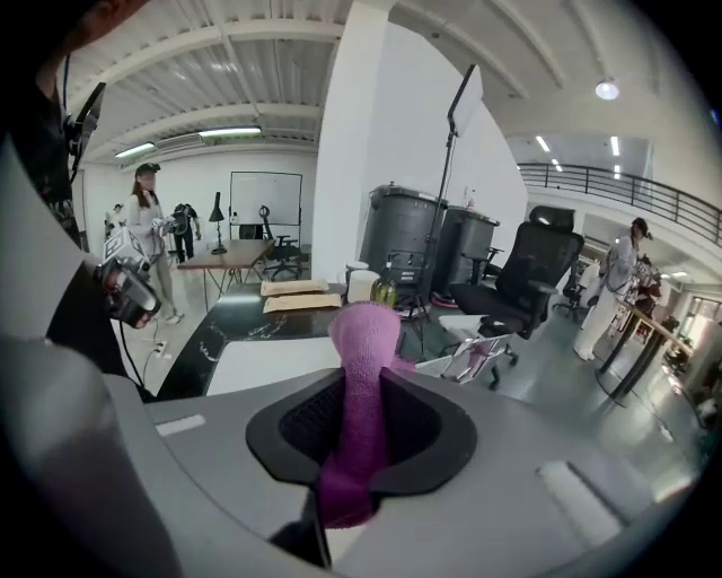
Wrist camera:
<question>How far from the camera would you say the spot at pixel x=351, y=145 is in millimeters? No need to be exact. Don't use digits.</question>
<answer>Seven hundred twenty-seven millimetres.</answer>
<question>So how far away from us is the spot at pixel x=340, y=270 in this picture in millimeters? No need to be exact. Don't use digits.</question>
<answer>Nine hundred ninety-eight millimetres.</answer>
<question>Depth to the spot at pixel x=218, y=392, please. I need it in millimeters. No need to be exact. Don't use digits.</question>
<answer>One hundred ninety-six millimetres.</answer>
<question>please estimate depth for the spot at pixel x=271, y=192
I need it in millimeters. No need to be exact. Don't use digits.</question>
<answer>Two thousand four hundred seventy-seven millimetres.</answer>
